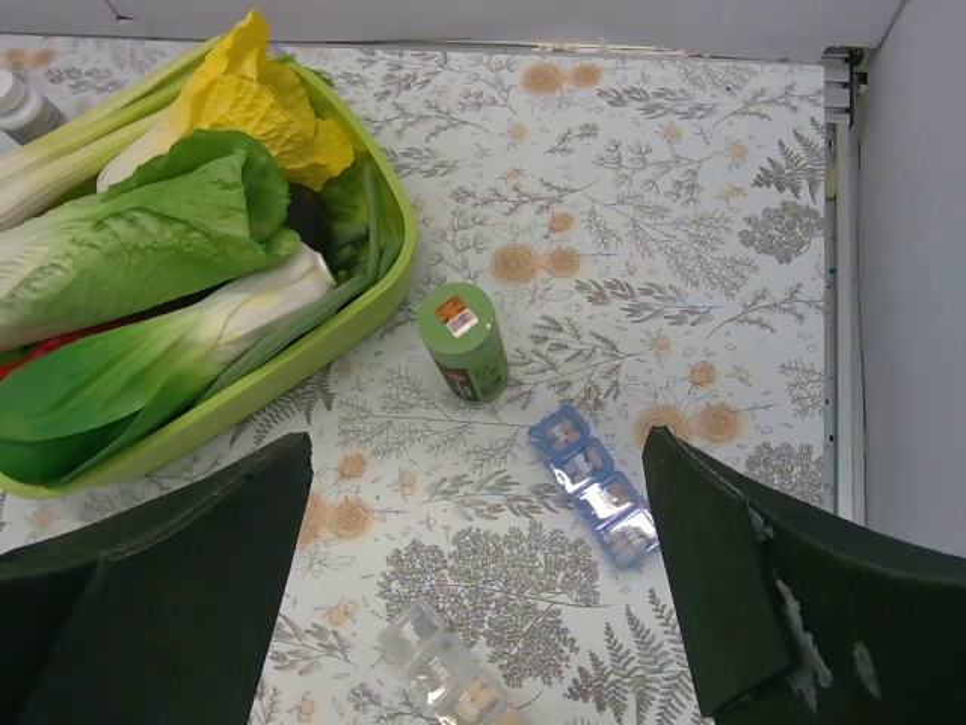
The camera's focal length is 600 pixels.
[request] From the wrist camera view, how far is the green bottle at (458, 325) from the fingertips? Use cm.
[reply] Approx. 22.1 cm.
